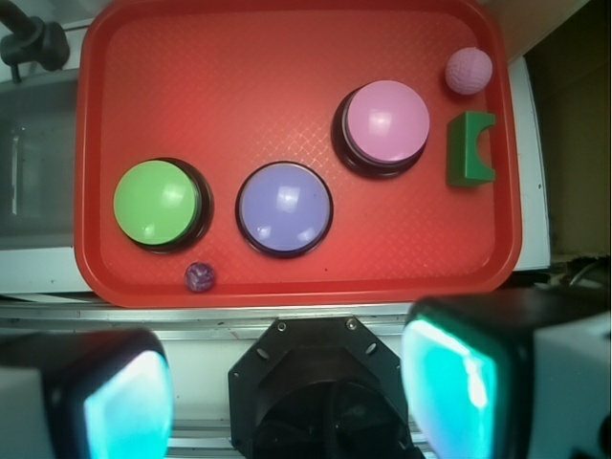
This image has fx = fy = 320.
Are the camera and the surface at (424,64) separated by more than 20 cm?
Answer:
yep
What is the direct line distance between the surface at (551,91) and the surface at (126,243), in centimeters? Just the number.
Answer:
45.1
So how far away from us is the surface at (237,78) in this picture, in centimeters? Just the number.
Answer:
29.7
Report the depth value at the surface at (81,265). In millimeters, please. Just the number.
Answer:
271
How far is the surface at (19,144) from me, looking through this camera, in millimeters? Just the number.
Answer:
290
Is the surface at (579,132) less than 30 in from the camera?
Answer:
yep
